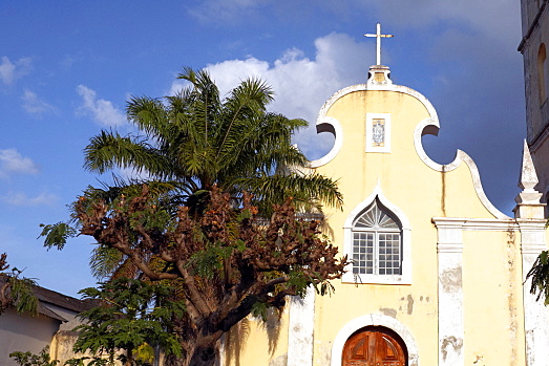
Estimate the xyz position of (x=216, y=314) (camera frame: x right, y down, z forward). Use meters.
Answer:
(-0.78, 1.81, 10.23)

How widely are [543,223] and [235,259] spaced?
1024 cm

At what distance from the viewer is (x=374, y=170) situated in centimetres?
1858

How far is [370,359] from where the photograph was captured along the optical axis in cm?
1735

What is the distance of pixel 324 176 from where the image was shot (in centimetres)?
1804

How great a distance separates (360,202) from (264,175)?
11.6 feet

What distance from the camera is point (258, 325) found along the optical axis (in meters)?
17.5

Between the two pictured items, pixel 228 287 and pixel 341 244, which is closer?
pixel 228 287

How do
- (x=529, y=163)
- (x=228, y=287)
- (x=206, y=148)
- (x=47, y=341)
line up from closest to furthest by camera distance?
1. (x=228, y=287)
2. (x=206, y=148)
3. (x=529, y=163)
4. (x=47, y=341)

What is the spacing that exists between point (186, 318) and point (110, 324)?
142 centimetres

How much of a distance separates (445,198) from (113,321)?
28.1 ft

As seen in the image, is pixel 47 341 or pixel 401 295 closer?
pixel 401 295

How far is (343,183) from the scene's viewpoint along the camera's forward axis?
18.5 m

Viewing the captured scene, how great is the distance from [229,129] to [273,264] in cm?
583

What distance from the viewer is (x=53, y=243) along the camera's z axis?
10.8 meters

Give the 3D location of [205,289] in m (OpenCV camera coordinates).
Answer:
(-1.17, 1.84, 12.81)

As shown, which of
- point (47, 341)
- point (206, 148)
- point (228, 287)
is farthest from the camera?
point (47, 341)

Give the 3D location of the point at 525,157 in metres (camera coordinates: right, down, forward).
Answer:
(6.47, -0.65, 18.36)

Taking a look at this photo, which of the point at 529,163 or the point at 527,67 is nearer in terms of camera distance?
the point at 529,163

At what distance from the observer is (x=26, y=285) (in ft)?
41.7

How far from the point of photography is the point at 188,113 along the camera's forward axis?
1595 cm

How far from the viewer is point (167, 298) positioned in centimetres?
1482

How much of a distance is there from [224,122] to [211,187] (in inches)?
58.5
